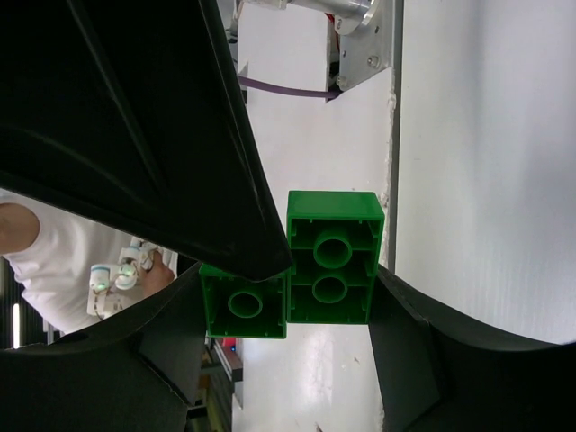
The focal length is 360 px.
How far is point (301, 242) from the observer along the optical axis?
118mm

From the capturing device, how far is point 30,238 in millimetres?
889

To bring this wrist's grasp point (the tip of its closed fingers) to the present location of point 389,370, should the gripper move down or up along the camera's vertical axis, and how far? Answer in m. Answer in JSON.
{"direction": "down", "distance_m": 0.026}

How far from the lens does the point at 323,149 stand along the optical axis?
43.8cm

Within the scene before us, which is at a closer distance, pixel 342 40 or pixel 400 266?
pixel 400 266

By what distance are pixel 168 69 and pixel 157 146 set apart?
0.054ft

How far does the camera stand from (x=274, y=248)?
92 millimetres

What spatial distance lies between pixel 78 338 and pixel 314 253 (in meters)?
0.068

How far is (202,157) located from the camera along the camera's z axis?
0.081 m

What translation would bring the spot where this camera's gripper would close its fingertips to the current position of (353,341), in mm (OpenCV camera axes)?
(65, 106, 224)

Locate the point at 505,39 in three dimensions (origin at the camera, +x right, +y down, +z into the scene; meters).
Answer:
(0.132, -0.114, 0.219)

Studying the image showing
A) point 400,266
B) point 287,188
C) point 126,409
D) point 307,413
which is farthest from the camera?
point 287,188

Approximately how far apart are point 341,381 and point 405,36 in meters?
0.355

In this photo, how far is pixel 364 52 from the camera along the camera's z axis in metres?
0.348

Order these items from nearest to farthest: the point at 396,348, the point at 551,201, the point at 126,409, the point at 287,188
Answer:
the point at 126,409
the point at 396,348
the point at 551,201
the point at 287,188

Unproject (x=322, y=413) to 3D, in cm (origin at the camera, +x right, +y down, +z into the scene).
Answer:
(3.5, 24.0, 43.7)

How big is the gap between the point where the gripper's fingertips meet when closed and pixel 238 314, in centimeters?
3.1

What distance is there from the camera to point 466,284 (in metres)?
0.245

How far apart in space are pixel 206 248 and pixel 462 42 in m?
0.254

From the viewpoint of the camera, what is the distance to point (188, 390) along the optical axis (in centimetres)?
11.0

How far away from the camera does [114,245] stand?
41.02 inches

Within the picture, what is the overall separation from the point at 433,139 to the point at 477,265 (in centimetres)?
10.3

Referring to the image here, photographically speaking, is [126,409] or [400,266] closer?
[126,409]

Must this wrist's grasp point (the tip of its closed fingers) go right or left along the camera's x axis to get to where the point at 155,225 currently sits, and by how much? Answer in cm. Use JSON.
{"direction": "left", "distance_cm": 2.9}

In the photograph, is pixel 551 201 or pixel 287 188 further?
pixel 287 188

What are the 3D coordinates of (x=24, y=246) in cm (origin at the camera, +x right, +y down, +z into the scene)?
(-68.3, 6.5, 88.6)
